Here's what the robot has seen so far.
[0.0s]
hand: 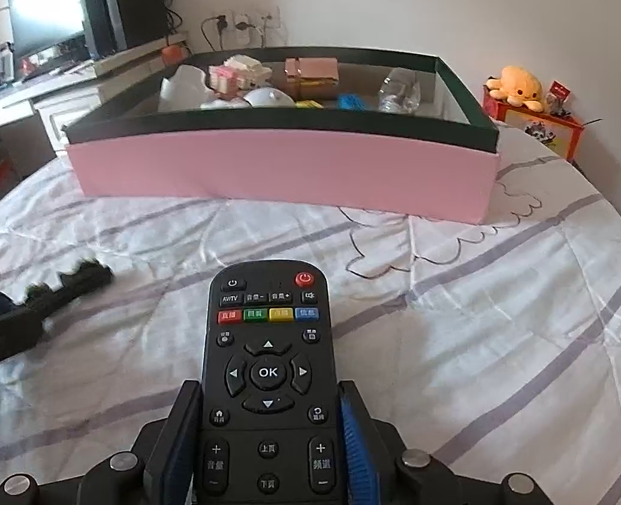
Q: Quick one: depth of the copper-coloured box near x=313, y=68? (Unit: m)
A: The distance from the camera to the copper-coloured box near x=313, y=68 comes out to 0.334m.
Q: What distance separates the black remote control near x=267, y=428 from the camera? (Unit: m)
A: The distance from the camera to the black remote control near x=267, y=428 comes out to 0.093m.
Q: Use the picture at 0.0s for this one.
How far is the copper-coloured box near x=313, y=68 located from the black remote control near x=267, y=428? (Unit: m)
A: The copper-coloured box near x=313, y=68 and the black remote control near x=267, y=428 are 0.334m apart.
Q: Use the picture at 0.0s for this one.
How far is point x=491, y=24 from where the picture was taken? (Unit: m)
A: Seen from the camera, point x=491, y=24 lies at a depth of 0.960m.
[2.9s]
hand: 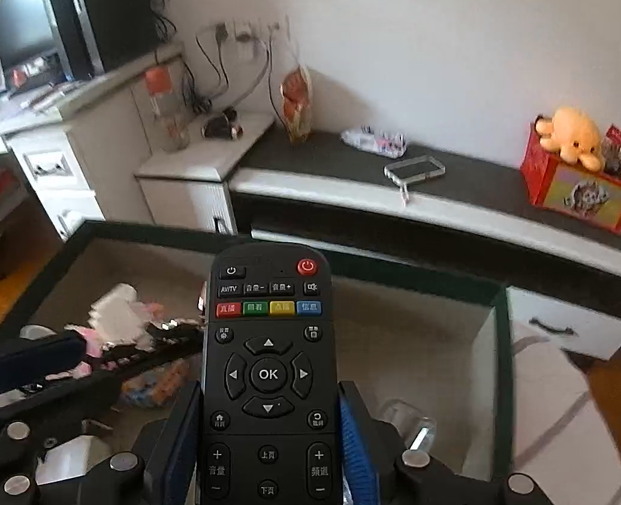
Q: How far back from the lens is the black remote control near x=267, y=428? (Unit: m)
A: The picture puts the black remote control near x=267, y=428 at a depth of 0.094m.
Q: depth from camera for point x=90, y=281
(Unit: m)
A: The estimated depth of point x=90, y=281 from the camera is 0.232m.
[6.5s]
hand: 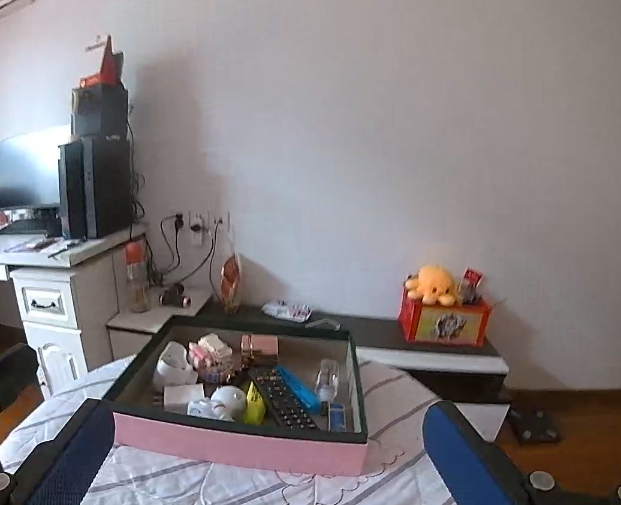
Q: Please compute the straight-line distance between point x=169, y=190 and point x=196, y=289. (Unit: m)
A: The direct distance between point x=169, y=190 and point x=196, y=289 works out to 0.430m.
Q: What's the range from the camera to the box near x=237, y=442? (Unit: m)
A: By my estimate, the box near x=237, y=442 is 0.314m from the camera.
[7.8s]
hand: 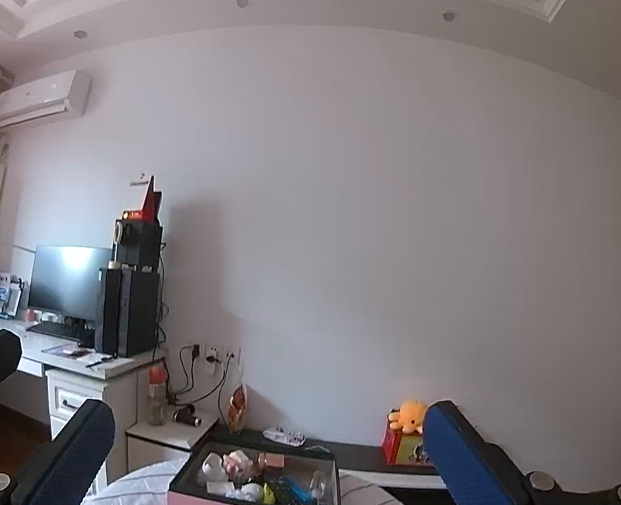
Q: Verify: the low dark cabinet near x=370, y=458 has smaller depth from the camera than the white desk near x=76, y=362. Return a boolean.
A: false
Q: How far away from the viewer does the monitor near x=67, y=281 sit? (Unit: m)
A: The monitor near x=67, y=281 has a depth from the camera of 1.543m.
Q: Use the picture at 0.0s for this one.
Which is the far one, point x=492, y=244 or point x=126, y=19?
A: Looking at point x=492, y=244 and point x=126, y=19, the one further back is point x=126, y=19.
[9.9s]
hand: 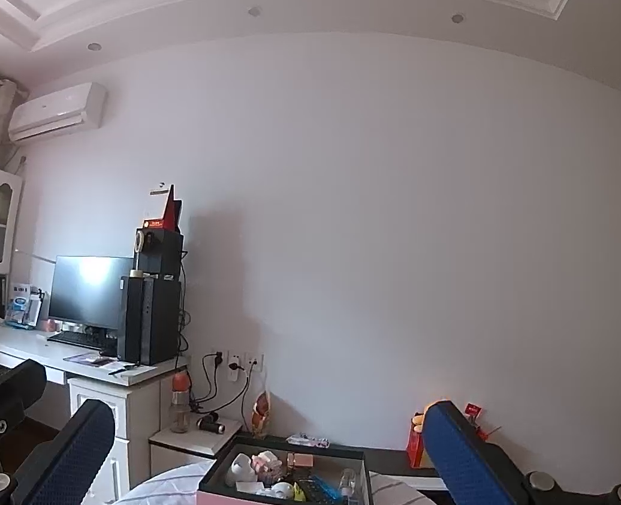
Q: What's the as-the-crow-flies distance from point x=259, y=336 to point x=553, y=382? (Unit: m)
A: Point x=259, y=336 and point x=553, y=382 sit about 1.497m from each other.
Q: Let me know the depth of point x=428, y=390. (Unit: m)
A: The picture puts point x=428, y=390 at a depth of 1.534m.
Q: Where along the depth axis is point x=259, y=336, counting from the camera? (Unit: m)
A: Point x=259, y=336 is at a depth of 1.642m.
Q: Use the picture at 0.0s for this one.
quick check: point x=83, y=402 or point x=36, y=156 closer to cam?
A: In the comparison between point x=83, y=402 and point x=36, y=156, the closer to the camera is point x=83, y=402.
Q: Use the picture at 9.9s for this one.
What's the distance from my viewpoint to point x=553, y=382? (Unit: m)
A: Point x=553, y=382 sits 1.474m from the camera.
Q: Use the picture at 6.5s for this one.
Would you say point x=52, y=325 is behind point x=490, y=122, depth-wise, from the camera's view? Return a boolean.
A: false
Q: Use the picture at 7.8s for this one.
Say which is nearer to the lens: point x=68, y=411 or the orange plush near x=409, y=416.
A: Of the orange plush near x=409, y=416 and point x=68, y=411, the one nearer the lens is point x=68, y=411.
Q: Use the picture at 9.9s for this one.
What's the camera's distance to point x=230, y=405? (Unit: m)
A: Point x=230, y=405 is at a depth of 1.588m.
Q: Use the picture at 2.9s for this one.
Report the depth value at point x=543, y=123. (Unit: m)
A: From where the picture was taken, point x=543, y=123 is about 0.777m away.
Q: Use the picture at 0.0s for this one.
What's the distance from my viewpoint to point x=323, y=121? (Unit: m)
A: The depth of point x=323, y=121 is 0.184m.
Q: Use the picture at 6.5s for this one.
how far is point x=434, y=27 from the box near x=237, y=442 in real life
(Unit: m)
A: The actual distance between the box near x=237, y=442 and point x=434, y=27 is close to 1.559m.
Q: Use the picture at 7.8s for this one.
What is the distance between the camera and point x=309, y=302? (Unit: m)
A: The depth of point x=309, y=302 is 1.635m.
